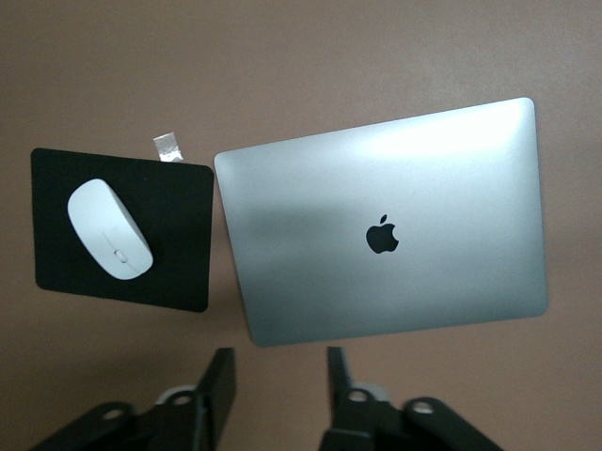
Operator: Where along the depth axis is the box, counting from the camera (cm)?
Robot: No box visible.
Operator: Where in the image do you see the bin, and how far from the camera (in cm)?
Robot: Not in frame.
